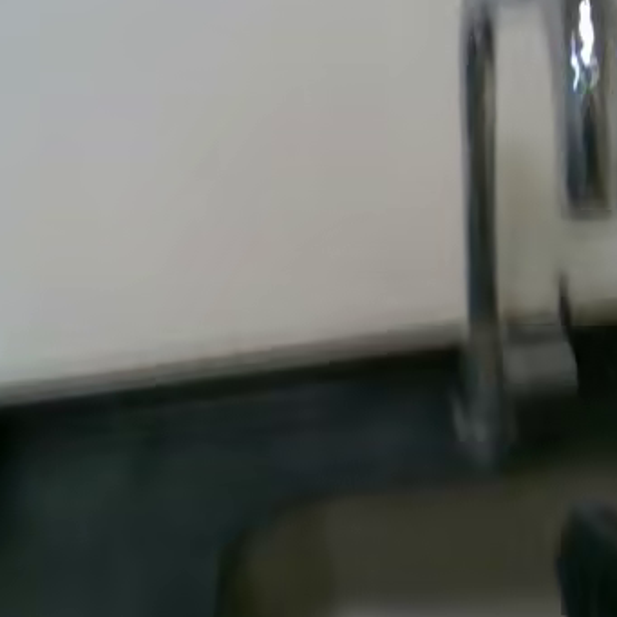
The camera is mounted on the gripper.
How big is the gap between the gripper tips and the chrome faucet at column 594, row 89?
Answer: 0.242 meters
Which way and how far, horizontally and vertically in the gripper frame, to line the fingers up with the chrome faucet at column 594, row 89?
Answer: 0.134 meters right, 0.040 meters up
